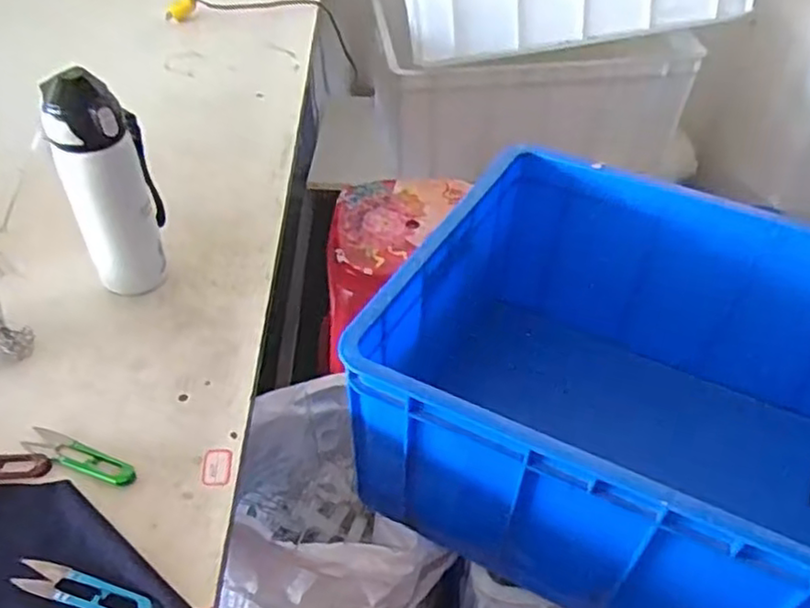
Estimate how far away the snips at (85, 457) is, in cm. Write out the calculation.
Opposite edges: (33, 433), (136, 479)
Real span: about 10.2 cm
Span in the image = sqrt((136 - 33)^2 + (479 - 433)^2) = 113 px
Focal length: about 700 px
Depth = focal length * real span / span in the image = 700 * 10.2 / 113 = 63.2 cm
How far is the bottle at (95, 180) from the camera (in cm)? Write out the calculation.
Opposite edges: (67, 68), (152, 291)
Real span: about 23.9 cm
Span in the image = sqrt((152 - 67)^2 + (291 - 68)^2) = 239 px
Depth = focal length * real span / span in the image = 700 * 23.9 / 239 = 70.0 cm
